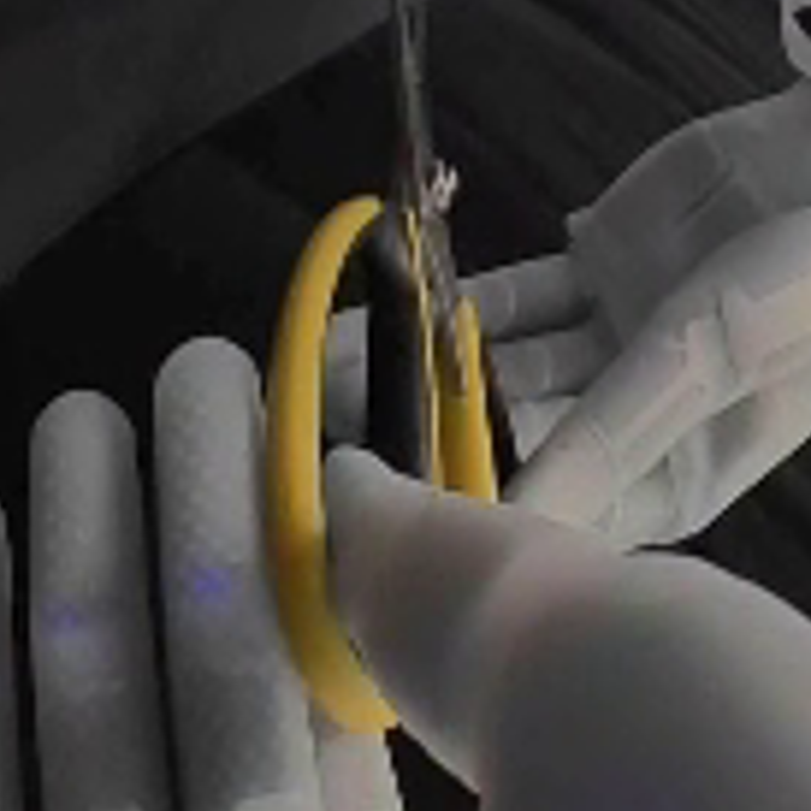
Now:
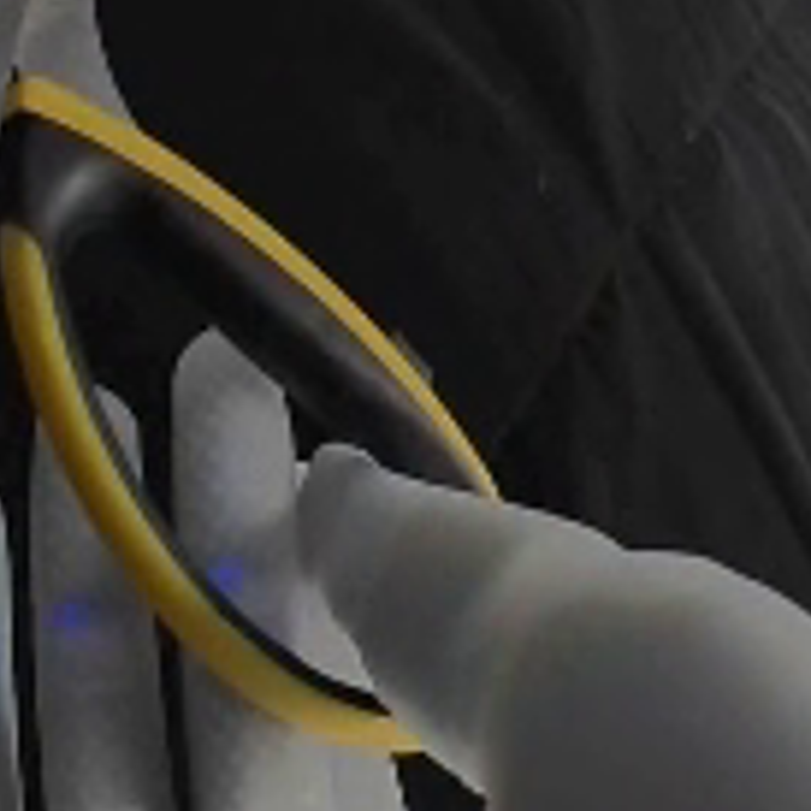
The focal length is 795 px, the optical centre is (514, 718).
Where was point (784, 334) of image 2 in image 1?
out of view
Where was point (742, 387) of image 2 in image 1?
out of view
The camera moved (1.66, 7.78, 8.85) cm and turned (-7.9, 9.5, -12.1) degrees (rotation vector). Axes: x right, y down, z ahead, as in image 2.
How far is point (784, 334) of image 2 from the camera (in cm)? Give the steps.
In image 1: out of view, so can't triangulate
Depth ≈ 93.2 cm
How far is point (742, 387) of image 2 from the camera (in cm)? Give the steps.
In image 1: out of view, so can't triangulate
Depth ≈ 83.3 cm
